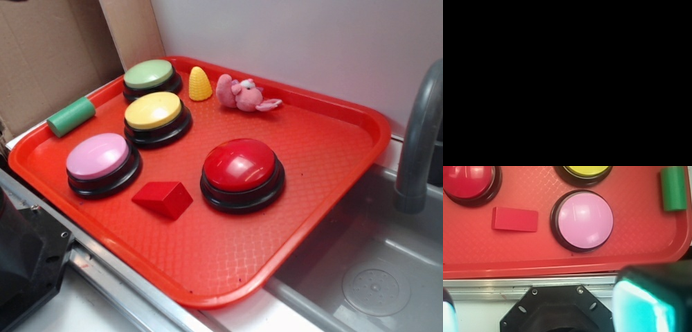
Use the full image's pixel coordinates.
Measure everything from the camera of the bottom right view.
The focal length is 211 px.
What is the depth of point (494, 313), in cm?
30.2
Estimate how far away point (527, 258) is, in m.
0.307
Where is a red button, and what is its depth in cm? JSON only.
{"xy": [469, 174], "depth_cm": 28.2}
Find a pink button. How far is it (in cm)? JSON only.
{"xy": [583, 219], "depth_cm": 28.2}
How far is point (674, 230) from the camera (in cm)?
30.8
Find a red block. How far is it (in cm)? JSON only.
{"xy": [514, 219], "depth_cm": 30.0}
